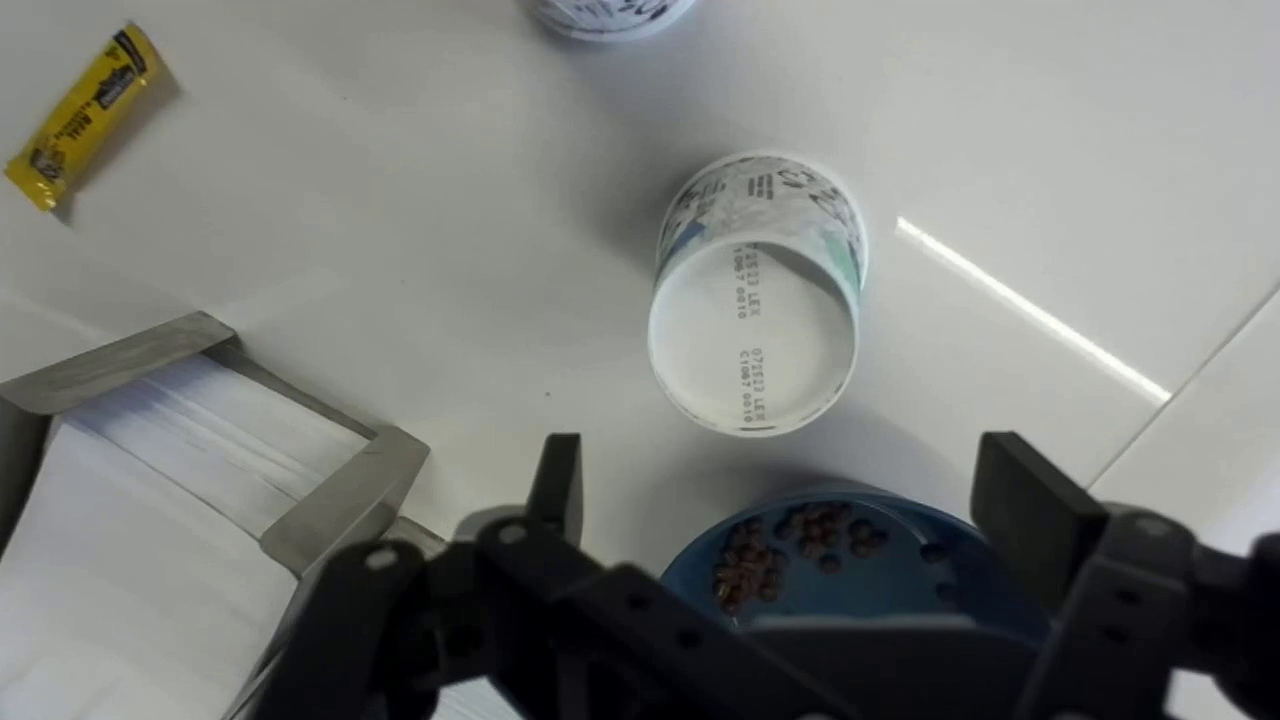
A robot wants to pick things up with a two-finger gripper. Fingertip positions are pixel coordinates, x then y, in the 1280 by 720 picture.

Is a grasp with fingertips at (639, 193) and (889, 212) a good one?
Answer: No

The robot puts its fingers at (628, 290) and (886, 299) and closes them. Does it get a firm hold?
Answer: Yes

